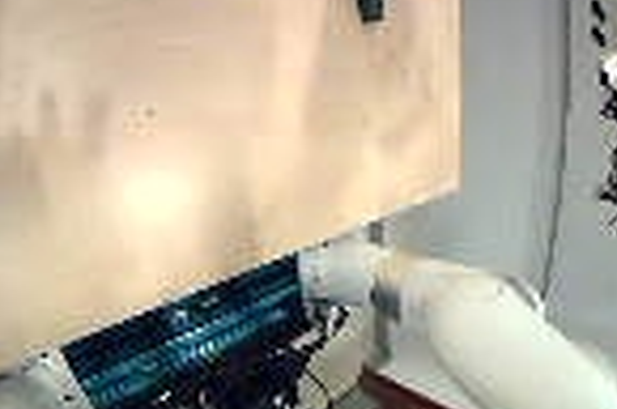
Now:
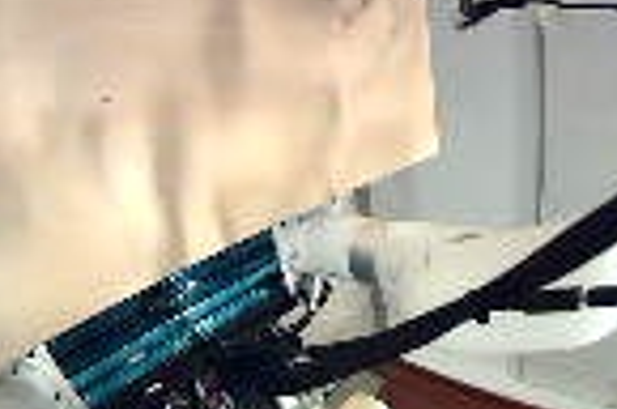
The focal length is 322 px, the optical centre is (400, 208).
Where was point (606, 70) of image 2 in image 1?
out of view
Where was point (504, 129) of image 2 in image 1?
[523, 165]
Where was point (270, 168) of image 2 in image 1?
[297, 196]
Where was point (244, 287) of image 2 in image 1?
[262, 307]
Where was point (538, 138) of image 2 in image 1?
[556, 176]
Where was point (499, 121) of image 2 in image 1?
[519, 157]
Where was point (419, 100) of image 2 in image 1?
[443, 135]
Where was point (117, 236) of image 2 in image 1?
[143, 253]
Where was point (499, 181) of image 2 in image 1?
[515, 216]
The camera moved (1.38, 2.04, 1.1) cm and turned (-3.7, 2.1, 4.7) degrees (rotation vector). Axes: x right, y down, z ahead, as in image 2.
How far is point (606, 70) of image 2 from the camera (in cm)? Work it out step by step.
In image 1: out of view, so can't triangulate
Estimated depth ≈ 83.2 cm
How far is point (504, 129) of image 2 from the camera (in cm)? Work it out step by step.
In image 1: (523, 165)
Lens distortion: small
Without the rotation = (523, 165) rotated by (3.7, -2.1, -4.7) degrees = (506, 135)
Parallax in y = 135 − 129 = 6 px, too small to triangulate
Estimated depth ≈ 108.6 cm
